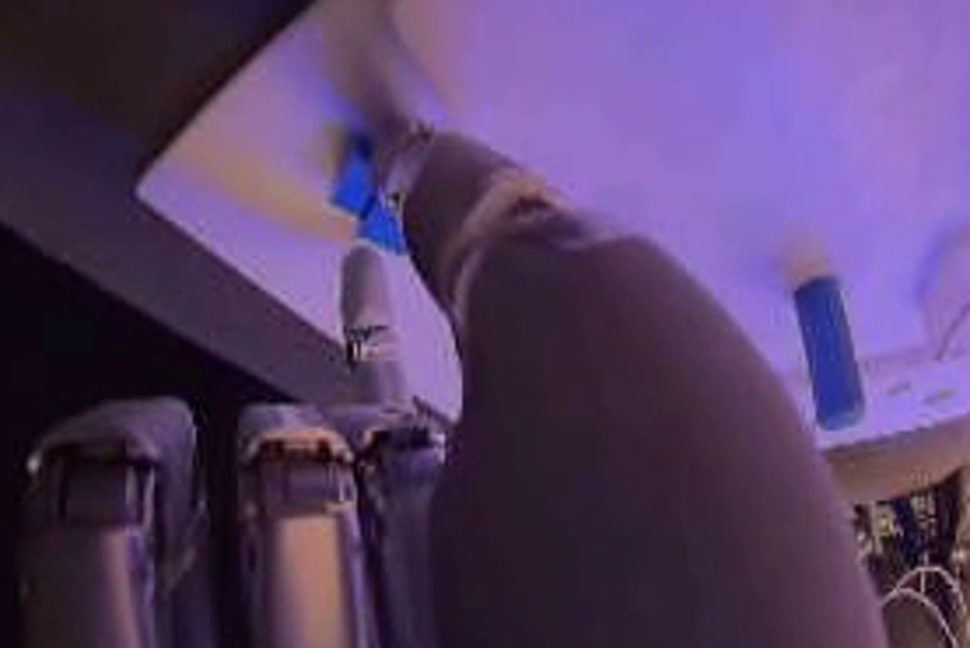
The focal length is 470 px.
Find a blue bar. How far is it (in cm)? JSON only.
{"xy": [828, 359], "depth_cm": 12.1}
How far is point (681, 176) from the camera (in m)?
0.101
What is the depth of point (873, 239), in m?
0.112
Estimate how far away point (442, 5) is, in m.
0.072
